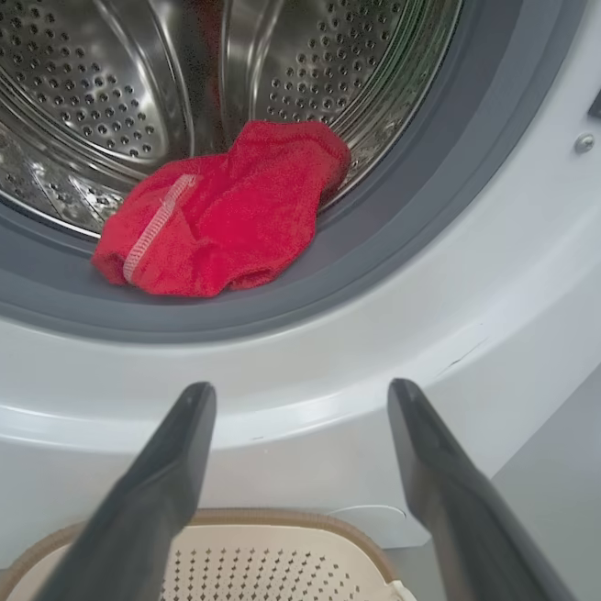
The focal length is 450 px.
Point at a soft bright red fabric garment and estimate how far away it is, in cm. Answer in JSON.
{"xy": [212, 226], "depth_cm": 25.8}
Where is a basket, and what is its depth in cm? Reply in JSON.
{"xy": [273, 572], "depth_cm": 40.9}
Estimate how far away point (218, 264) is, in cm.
25.2
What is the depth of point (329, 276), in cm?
23.4
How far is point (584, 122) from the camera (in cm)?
19.5
